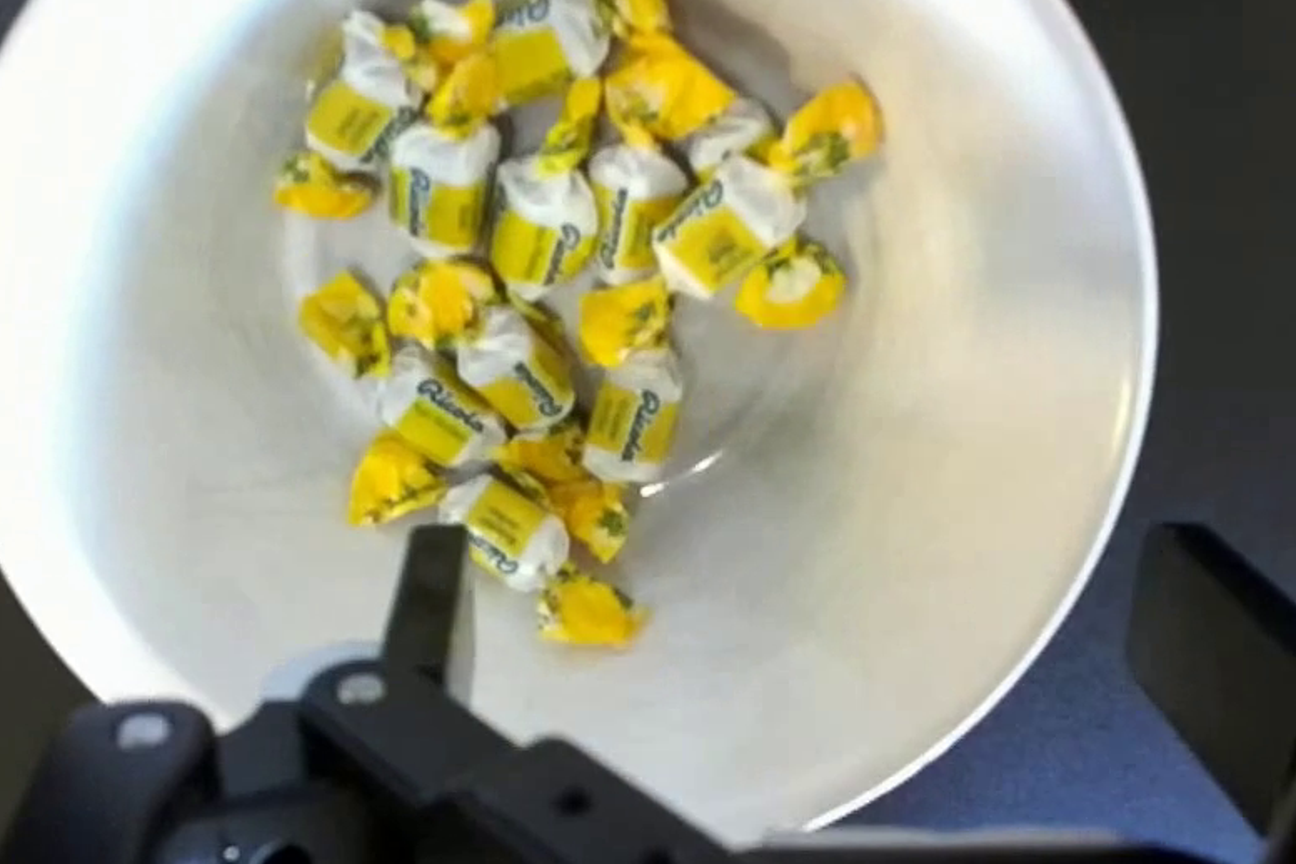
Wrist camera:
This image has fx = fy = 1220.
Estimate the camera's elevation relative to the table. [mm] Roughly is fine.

229 millimetres

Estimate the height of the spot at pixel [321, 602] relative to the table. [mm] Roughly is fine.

45 millimetres

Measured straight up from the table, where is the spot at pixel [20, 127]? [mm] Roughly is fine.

72 millimetres

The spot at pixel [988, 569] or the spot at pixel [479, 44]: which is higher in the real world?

the spot at pixel [988, 569]

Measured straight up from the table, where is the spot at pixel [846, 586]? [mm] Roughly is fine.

57 millimetres

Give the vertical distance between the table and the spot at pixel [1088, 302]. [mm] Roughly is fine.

72 millimetres

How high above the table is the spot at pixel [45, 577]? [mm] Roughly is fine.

78 millimetres

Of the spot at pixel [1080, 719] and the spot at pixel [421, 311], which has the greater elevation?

the spot at pixel [421, 311]

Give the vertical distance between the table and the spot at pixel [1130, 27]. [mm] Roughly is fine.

0 millimetres

